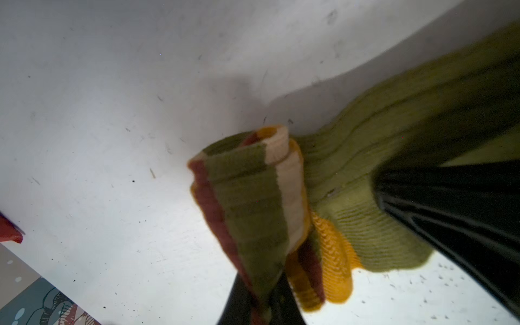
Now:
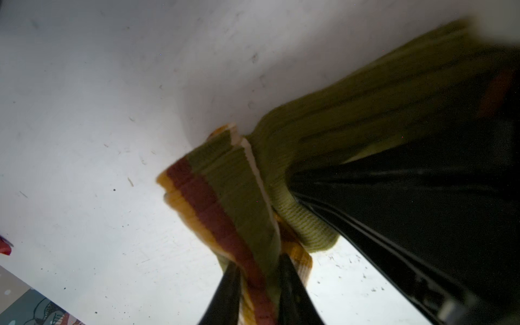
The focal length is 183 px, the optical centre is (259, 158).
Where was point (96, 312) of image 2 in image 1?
[104, 307]
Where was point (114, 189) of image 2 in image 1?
[133, 181]
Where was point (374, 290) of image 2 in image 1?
[434, 317]
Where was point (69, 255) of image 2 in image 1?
[80, 248]
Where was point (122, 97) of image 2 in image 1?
[151, 71]
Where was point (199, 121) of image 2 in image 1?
[244, 102]
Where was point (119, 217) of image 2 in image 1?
[136, 212]
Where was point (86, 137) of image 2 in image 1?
[106, 120]
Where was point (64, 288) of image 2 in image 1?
[74, 280]
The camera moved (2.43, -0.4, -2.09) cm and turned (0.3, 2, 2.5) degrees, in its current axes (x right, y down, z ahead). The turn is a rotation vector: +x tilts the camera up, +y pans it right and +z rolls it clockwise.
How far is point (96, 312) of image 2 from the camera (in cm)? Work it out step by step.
Match in image 1: (104, 307)
Lens distortion: small, but non-square pixels can throw off triangulation
Depth by eye ≈ 32.1 cm
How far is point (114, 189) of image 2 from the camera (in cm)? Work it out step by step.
Match in image 1: (133, 181)
Lens distortion: small
Corrected for the turn = (133, 181) rotated by (-0.3, -2, -2.5) degrees = (124, 188)
Disparity in x = 124 - 114 = 10 px
Pixels from centre = 124 - 259 = -135 px
Depth = (focal length * move right - pixels from centre * move ahead) / disparity = (183 * 2.43 - (-135) * (-2.09)) / 10 = (444.69 - 282.15) / 10 = 162.54 / 10 = 16.3 cm
